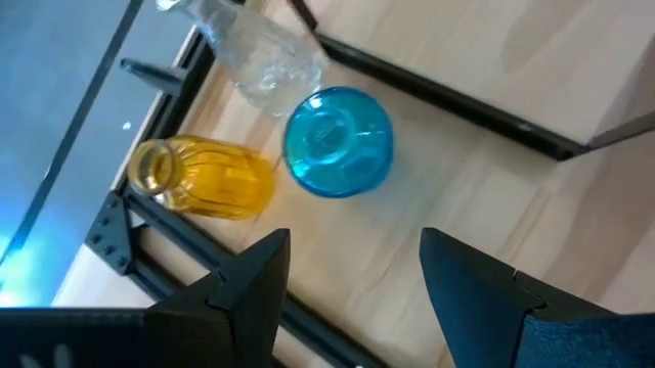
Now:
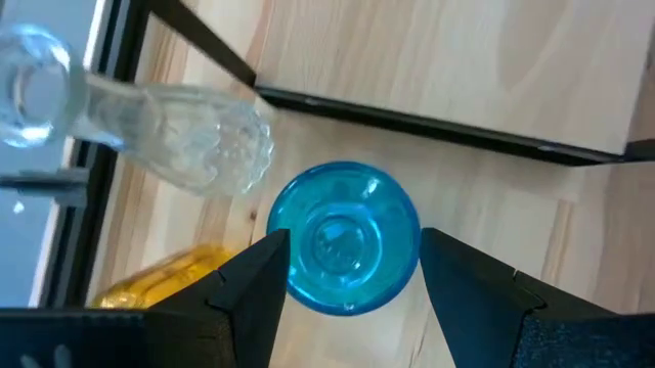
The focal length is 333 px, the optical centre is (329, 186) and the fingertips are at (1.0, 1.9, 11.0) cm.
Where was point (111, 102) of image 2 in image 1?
[215, 5]
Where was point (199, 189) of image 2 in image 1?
[256, 97]
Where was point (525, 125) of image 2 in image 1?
[512, 104]
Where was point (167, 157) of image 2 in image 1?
[242, 61]
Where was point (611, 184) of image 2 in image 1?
[591, 186]
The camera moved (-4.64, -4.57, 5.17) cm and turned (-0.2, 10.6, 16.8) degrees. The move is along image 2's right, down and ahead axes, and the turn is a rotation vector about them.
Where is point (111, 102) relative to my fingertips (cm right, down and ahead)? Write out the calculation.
In image 1: (215, 5)
Lens distortion: small
With the camera's turn undone = (215, 5) rotated by (0.2, -10.6, -16.8) degrees = (86, 39)
Parallax in y = 39 − 102 = -63 px
Pixels from centre = 39 − 186 = -147 px
Depth = (focal length × move down − pixels from centre × move ahead) / parallax = (333 × (-4.57) − (-147) × 5.17) / (-63) = (-1521.81 − (-759.99)) / (-63) = -761.82 / (-63) = 12.1 cm
Right of the camera ≈ -8.1 cm
Down from the camera ≈ -3.1 cm
From the fingertips = (right, down, depth) − fingertips = (-8.1, -3.1, 12.1) − (1.0, 1.9, 11.0) = (-9.1, -5.0, 1.1) cm
Would closing now pinch that exact spot? no
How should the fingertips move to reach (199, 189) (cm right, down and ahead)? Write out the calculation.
In image 1: (256, 97)
Lens distortion: small
With the camera's turn undone = (256, 97) rotated by (0.2, -10.6, -16.8) degrees = (164, 126)
Parallax in y = 126 − 189 = -63 px
Pixels from centre = 126 − 186 = -60 px
Depth = (focal length × move down − pixels from centre × move ahead) / parallax = (333 × (-4.57) − (-60) × 5.17) / (-63) = (-1521.81 − (-310.2)) / (-63) = -1211.61 / (-63) = 19.2 cm
Right of the camera = (x − centre x) × depth / focal length = (199 − 329) × 19.2 / 333 = -7.5 cm
Down from the camera = (y − centre y) × depth / focal length = (189 − 186) × 19.2 / 333 = 0.2 cm
From the fingertips = (right, down, depth) − fingertips = (-7.5, 0.2, 19.2) − (1.0, 1.9, 11.0) = (-8.5, -1.7, 8.2) cm
Would closing now pinch that exact spot? no
